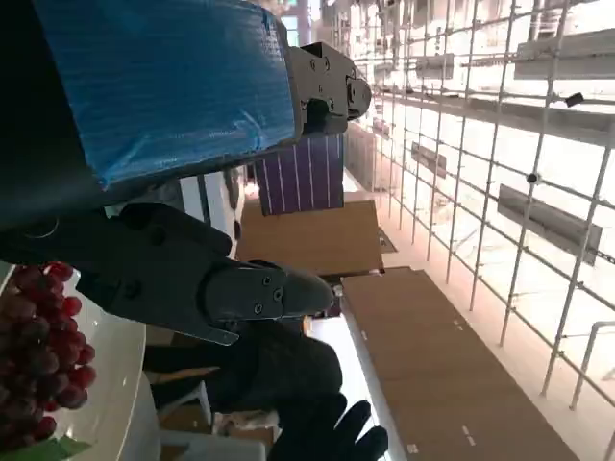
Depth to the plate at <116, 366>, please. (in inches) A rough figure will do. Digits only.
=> 16
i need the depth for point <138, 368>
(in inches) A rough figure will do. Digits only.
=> 17
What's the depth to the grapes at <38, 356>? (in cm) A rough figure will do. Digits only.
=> 27
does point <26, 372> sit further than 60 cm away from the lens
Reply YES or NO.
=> NO
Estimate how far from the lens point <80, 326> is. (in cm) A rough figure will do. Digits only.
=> 39
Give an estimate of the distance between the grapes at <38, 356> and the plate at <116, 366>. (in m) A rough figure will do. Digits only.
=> 0.15
